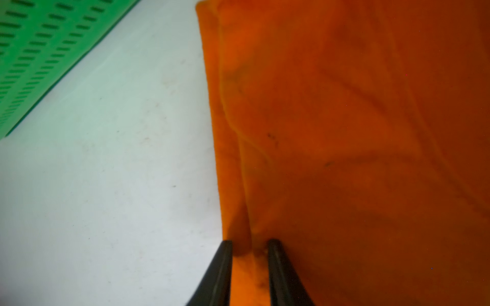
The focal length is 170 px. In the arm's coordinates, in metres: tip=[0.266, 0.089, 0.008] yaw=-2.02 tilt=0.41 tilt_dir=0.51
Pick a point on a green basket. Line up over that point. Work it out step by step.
Green basket: at (50, 31)
Spot straight below the gripper: (247, 250)
Error right in the picture ≈ -0.112 m
Error up in the picture ≈ 0.109 m
Picture right, in the arm's axes = (cos(yaw), sin(yaw)) = (cos(-2.02), sin(-2.02)) = (-0.434, -0.901)
Picture up, in the arm's axes = (-sin(yaw), cos(yaw)) = (0.901, -0.434)
Move = error right × picture right + error up × picture up = -0.112 × (-0.434, -0.901) + 0.109 × (0.901, -0.434) = (0.147, 0.054) m
Goal = tip + move = (0.266, 0.089) + (0.147, 0.054) = (0.413, 0.143) m
Length of the move = √(0.147² + 0.054²) = 0.157 m
Lined up before the move (within 0.02 m)? 0.157 ≥ 0.02, so no
